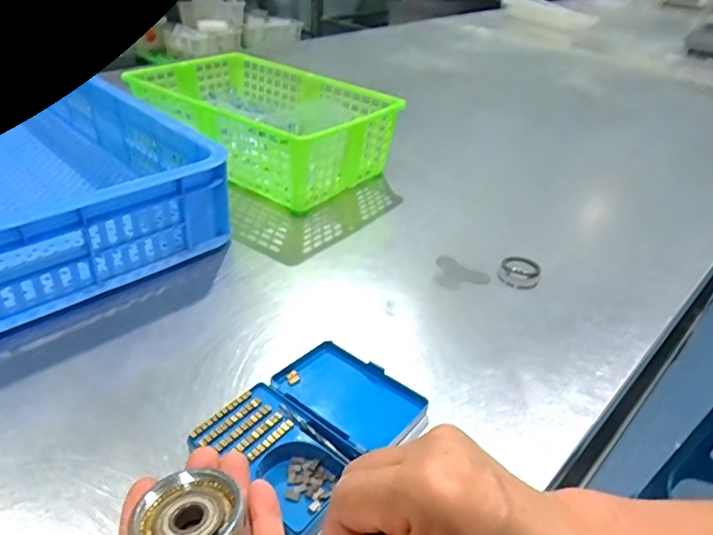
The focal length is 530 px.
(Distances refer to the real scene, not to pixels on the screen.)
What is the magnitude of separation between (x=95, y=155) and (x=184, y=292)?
35.6cm

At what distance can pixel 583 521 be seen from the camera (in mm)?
215

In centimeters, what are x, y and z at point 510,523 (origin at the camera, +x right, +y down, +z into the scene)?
(5.5, 9.2, 19.1)

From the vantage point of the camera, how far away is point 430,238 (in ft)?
2.113

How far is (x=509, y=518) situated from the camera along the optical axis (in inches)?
7.58

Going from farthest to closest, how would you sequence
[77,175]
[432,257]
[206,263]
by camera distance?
[77,175]
[432,257]
[206,263]

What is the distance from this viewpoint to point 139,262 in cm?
52.7

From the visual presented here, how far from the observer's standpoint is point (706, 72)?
1.555 m

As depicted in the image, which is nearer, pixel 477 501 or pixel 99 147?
pixel 477 501

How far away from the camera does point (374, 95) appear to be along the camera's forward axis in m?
0.749

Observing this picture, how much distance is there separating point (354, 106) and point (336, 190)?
14.3 cm

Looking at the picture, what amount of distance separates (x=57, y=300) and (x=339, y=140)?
13.56 inches

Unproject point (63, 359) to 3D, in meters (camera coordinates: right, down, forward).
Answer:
(-0.239, 0.075, 0.436)

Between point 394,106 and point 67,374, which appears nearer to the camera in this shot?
point 67,374

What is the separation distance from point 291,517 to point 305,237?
343 millimetres

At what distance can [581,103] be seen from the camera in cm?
122.4

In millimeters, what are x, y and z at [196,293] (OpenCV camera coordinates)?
(-155, 25, 520)

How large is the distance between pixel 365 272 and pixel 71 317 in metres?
0.295

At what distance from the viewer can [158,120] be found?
615 mm

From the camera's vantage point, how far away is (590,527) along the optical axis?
21.3 cm

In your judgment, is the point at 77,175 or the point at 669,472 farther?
the point at 669,472

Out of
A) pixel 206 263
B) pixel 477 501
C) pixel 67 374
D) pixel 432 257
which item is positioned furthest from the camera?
pixel 432 257

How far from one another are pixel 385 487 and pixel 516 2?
199.1cm
